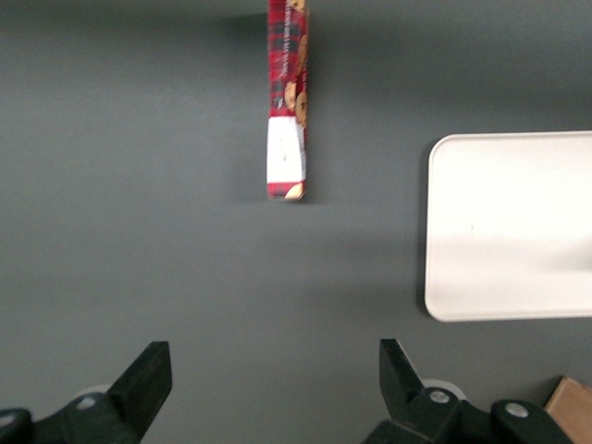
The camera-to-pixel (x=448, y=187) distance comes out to fifty centimetres.
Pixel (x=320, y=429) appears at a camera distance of fifty-six centimetres.
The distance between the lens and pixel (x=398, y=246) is fifty-one centimetres.
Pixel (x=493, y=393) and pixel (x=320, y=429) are twenty-seven centimetres apart.
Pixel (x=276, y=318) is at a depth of fifty-three centimetres.
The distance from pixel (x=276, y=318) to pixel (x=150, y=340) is nineteen centimetres.
